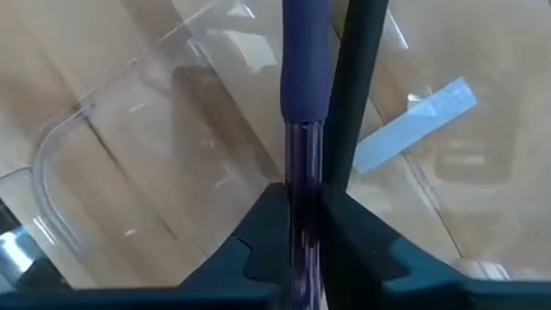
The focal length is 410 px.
what's the gap in depth from the purple-blue pen located at (304, 57) to the point at (442, 195)
Answer in a sentence. How much farther the point at (442, 195) is than the purple-blue pen located at (304, 57) from the camera: 3.7cm.
Identify the one closer to the camera: the point at (251, 198) or the black pen located at (359, 43). Answer in a sentence. Looking at the point at (251, 198) and the black pen located at (359, 43), the camera sits closer to the black pen located at (359, 43).
If I'm looking through this camera, how far away is the point at (478, 87)? Answer in a sentence. Along the camera's viewing axis, the point at (478, 87) is 11.8cm out.
What's the distance to the point at (164, 18) from the camera position? Answer in a sentence. The point at (164, 18) appears at a camera distance of 12.1cm.
What's the depth to the point at (519, 103)? Answer in a sentence. Along the camera's viewing axis, the point at (519, 103) is 11.8cm out.
how far away is the point at (389, 115) from the camera in this shot
Answer in a sentence. The estimated depth of the point at (389, 115) from the camera is 12.3cm.
I'd like the distance from the camera to the point at (527, 82). Answer in a sentence. The depth of the point at (527, 82) is 11.6cm.
Distance from the point at (442, 195) to the point at (389, 115)? Answer in a sentence. A string stretched from the point at (389, 115) to the point at (442, 195) would measure 3.1cm.
